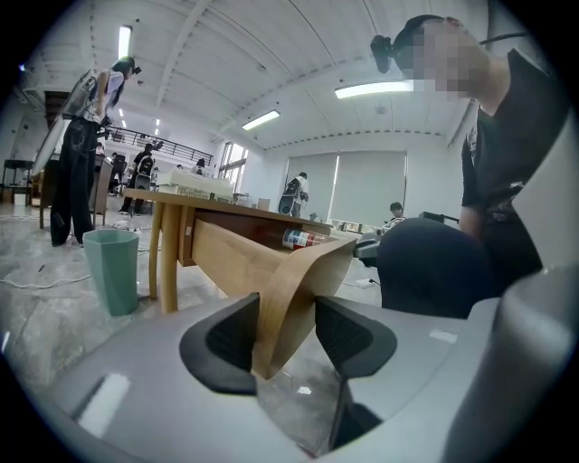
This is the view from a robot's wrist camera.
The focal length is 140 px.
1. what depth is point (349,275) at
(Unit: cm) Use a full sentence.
Looking through the camera, point (349,275) is about 127.6 centimetres away.
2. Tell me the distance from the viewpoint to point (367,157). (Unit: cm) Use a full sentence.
From the viewpoint of this photo, point (367,157) is 304.0 centimetres away.
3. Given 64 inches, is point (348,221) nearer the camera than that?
No
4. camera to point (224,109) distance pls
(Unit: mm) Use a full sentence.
The distance between the lens and point (224,109) is 2643 millimetres.
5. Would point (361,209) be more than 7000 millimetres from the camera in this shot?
No
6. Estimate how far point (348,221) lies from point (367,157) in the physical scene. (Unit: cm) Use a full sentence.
distance from point (367,157) to point (348,221) is roughly 176.8 centimetres
